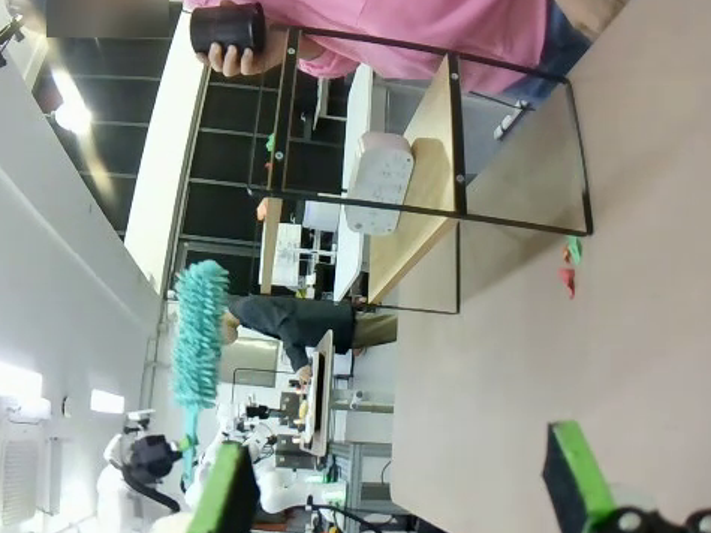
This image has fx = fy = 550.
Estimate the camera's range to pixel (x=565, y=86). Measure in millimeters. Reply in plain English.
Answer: The camera sees pixel (x=565, y=86) at a depth of 592 mm.
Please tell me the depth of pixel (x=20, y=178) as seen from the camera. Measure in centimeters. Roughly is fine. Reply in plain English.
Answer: The estimated depth of pixel (x=20, y=178) from the camera is 239 cm.
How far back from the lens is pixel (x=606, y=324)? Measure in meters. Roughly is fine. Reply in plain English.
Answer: In camera coordinates, pixel (x=606, y=324) has a depth of 0.48 m.
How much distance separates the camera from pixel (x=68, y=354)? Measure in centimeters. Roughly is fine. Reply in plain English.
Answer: Pixel (x=68, y=354) has a depth from the camera of 332 cm.
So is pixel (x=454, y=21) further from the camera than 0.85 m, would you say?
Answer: Nope.
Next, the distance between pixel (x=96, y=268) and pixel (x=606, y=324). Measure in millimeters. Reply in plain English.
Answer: Pixel (x=96, y=268) and pixel (x=606, y=324) are 3901 mm apart.
